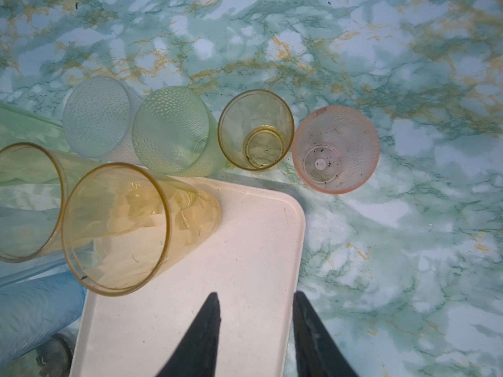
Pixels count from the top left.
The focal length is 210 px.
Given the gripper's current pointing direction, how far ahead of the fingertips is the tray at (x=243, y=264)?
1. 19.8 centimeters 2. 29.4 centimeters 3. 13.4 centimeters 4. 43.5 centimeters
3
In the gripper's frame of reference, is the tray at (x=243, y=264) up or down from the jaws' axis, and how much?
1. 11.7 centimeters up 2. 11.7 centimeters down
2
